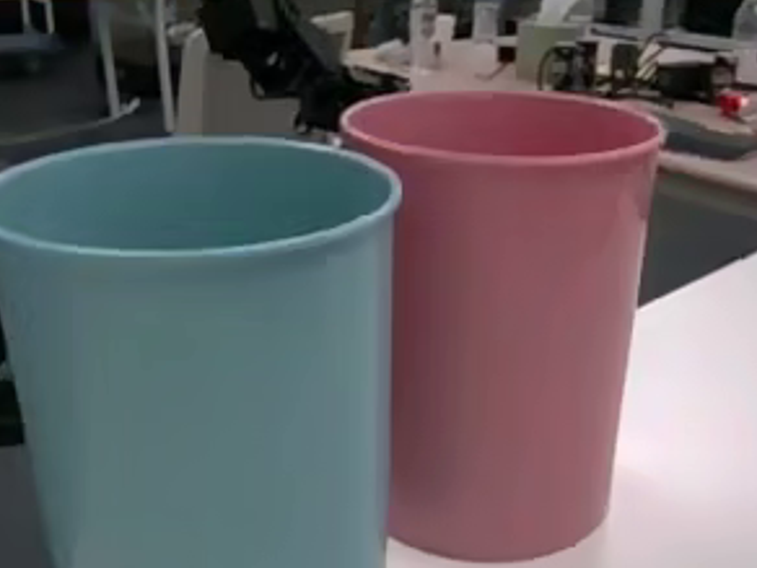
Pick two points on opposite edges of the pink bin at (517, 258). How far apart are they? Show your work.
Real span ≈ 26.4 cm
Opposite edges: (501, 94), (501, 558)
Span in pixels = 558 - 94 = 464 px
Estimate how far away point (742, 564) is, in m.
0.563
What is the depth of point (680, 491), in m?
0.628
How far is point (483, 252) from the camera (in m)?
0.469
